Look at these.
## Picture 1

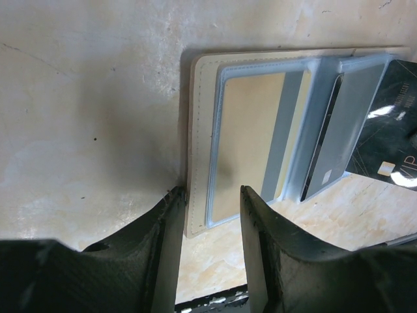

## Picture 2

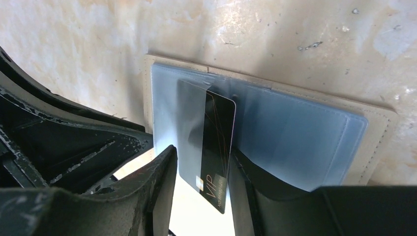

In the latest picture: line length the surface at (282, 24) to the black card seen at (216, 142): 3.0 inches
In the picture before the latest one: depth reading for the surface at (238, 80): 5.0 inches
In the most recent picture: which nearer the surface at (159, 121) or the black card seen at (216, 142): the black card seen at (216, 142)
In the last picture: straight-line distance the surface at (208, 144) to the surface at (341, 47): 3.6 inches
